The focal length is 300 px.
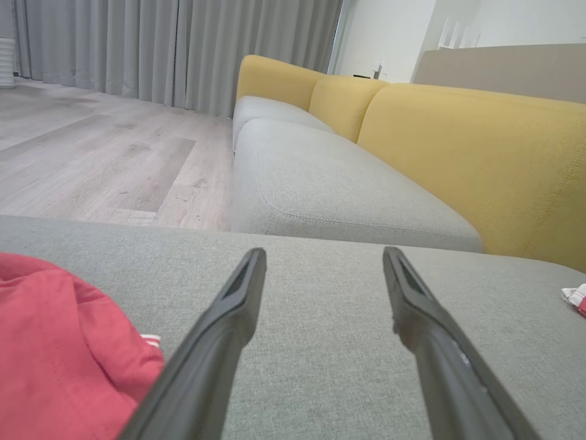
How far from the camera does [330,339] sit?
0.708 ft

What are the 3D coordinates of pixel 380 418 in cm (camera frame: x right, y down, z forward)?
(5.2, 11.7, 16.6)

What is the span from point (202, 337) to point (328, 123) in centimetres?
207.5

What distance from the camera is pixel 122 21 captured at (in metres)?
2.855

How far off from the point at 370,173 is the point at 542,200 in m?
0.406

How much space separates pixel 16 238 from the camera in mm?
272

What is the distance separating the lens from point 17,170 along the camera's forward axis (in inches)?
47.54

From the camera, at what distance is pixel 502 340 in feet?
0.809

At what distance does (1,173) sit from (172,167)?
642 millimetres

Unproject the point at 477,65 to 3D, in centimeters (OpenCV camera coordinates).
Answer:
(79.5, -67.0, 123.0)

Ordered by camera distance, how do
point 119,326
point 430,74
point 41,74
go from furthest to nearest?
point 41,74 → point 430,74 → point 119,326

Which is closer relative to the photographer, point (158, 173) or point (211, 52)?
point (158, 173)

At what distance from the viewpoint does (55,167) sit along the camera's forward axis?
1307 mm

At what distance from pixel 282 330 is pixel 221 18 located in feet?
11.410

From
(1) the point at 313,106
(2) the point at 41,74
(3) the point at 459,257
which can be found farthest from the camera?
(2) the point at 41,74

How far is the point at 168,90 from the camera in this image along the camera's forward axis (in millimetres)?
3135

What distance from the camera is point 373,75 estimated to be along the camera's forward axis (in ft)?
7.152

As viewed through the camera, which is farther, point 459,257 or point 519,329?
point 459,257

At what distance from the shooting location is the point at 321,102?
7.330 ft

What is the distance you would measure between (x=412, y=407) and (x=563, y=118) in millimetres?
755

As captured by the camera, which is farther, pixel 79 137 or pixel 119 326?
pixel 79 137

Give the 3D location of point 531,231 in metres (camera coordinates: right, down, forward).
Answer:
(0.546, 0.026, 0.625)

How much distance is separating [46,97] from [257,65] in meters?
1.600
